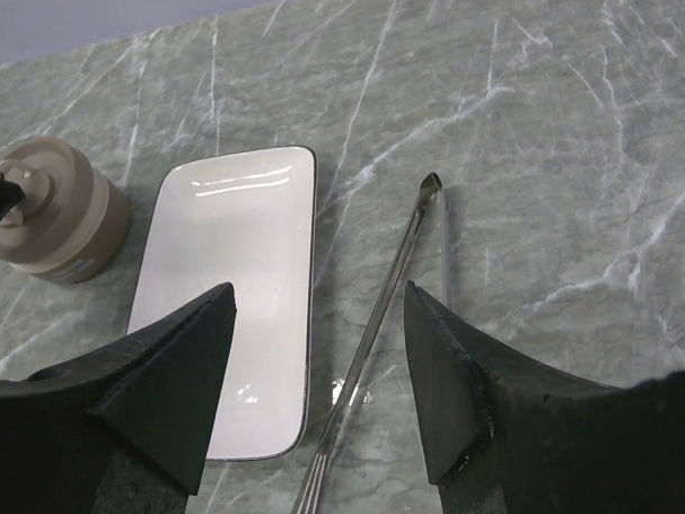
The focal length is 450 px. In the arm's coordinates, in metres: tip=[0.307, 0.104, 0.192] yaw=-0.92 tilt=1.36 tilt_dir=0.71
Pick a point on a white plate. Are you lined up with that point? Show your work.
White plate: at (231, 220)
Spot straight below the gripper: (404, 386)
Error right in the picture: about -0.143 m
Error up in the picture: about 0.145 m
Picture right, in the arm's axes = (cos(yaw), sin(yaw)) = (cos(-0.92), sin(-0.92)) = (0.606, -0.796)
Picture up, in the arm's axes = (-sin(yaw), cos(yaw)) = (0.796, 0.606)
Move = error right * picture right + error up * picture up = -0.143 * (0.606, -0.796) + 0.145 * (0.796, 0.606) = (0.029, 0.202) m
Goal = tip + move = (0.307, 0.104) + (0.029, 0.202) = (0.336, 0.306) m
Distance to move = sqrt(0.029^2 + 0.202^2) = 0.204 m
Lined up (within 0.02 m)? 0.204 >= 0.02, so no
